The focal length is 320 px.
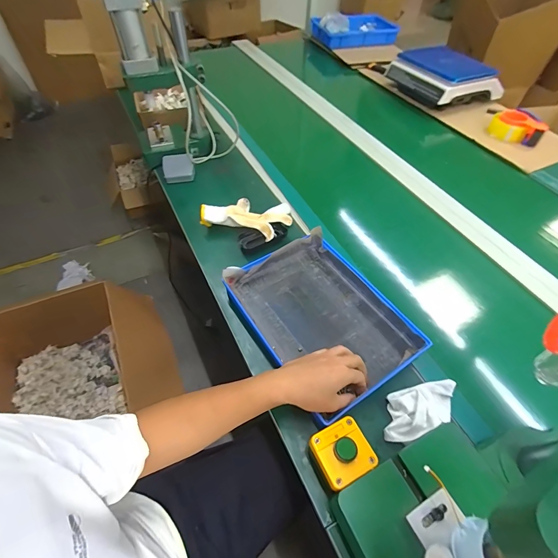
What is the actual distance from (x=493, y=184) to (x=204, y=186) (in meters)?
1.144

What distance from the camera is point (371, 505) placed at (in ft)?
1.283

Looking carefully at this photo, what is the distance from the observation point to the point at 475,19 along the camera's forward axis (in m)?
1.727

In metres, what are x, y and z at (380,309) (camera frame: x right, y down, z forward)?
(0.195, 0.059, 0.618)

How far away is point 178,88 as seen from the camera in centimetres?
105.5

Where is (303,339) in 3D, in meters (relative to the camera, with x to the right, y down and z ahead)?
(0.045, 0.109, 0.581)

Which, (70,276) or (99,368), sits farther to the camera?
(70,276)

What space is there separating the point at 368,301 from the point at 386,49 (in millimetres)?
1498

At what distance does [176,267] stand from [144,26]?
3.187 feet

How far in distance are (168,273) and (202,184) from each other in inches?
32.05

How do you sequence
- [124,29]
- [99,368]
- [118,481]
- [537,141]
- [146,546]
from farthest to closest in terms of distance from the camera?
[99,368]
[537,141]
[124,29]
[146,546]
[118,481]

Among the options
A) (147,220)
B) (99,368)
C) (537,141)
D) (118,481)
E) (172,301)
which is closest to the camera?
(118,481)

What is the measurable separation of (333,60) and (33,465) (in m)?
1.877

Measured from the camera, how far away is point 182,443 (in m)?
0.439

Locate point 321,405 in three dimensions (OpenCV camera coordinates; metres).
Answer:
(0.059, 0.177, 0.447)

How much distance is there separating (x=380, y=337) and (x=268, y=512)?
13.83 inches

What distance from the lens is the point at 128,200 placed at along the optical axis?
1762mm

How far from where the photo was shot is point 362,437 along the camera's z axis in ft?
1.403

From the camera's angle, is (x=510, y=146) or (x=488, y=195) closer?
(x=510, y=146)

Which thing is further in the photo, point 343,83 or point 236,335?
point 343,83

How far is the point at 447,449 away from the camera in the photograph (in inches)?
16.05

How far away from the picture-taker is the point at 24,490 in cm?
23.9

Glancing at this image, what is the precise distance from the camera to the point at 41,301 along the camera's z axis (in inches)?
42.57
